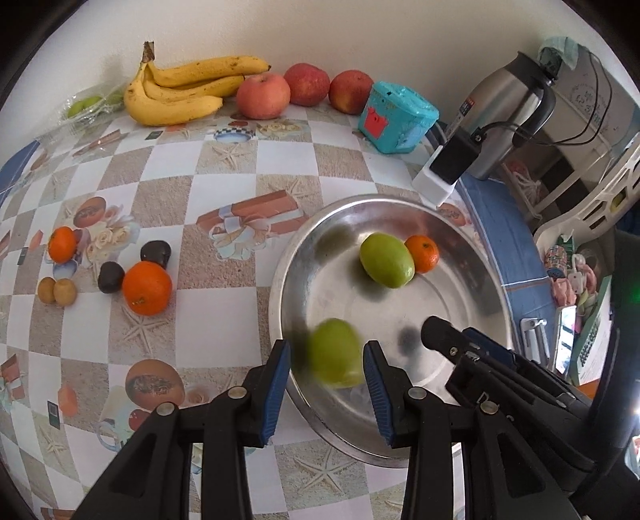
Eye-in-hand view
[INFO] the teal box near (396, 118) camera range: 9.6 inches
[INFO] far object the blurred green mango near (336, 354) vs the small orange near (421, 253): the small orange
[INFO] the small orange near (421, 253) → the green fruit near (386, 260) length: 1.6 inches
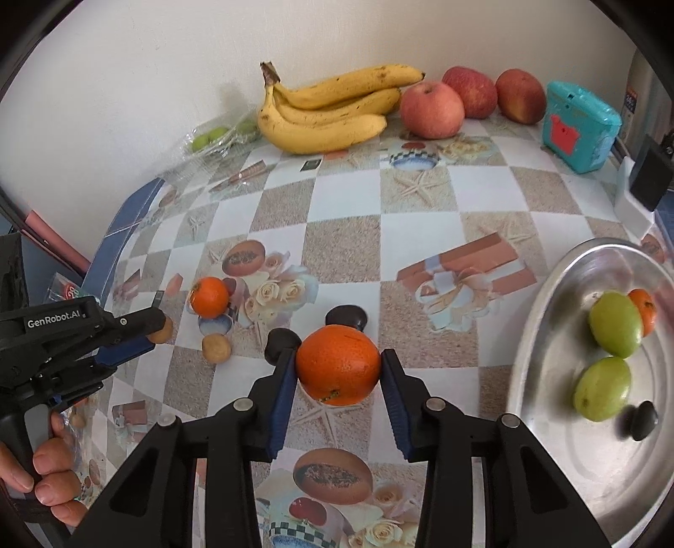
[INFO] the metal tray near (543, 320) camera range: 4.4 inches
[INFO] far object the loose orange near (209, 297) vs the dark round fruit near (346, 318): the loose orange
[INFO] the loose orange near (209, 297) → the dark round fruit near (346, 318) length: 4.6 inches
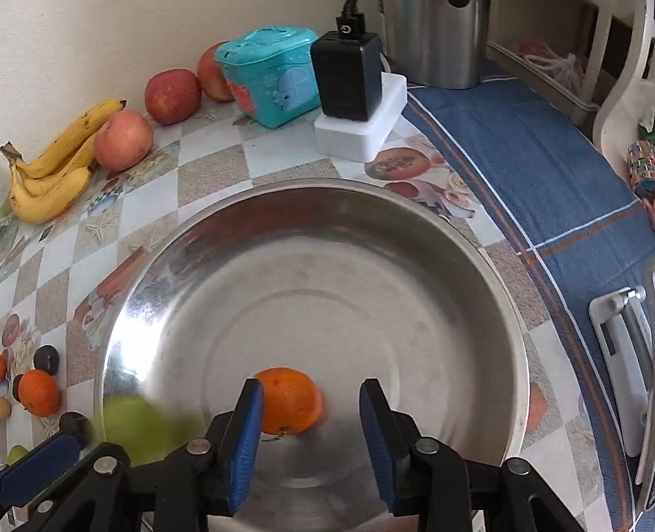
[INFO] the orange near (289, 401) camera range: 4.9 inches
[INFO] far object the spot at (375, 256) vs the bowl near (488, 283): the spot at (375, 256)
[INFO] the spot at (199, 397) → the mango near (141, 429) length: 1.7 inches
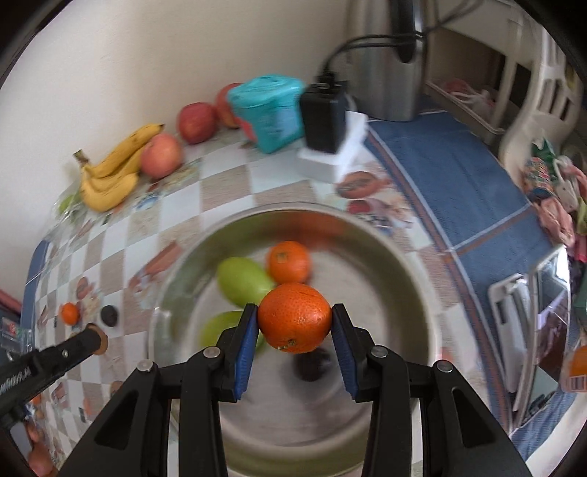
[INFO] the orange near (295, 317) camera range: 4.0 inches
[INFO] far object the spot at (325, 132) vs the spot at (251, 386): the spot at (325, 132)
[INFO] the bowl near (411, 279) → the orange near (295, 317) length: 3.8 inches
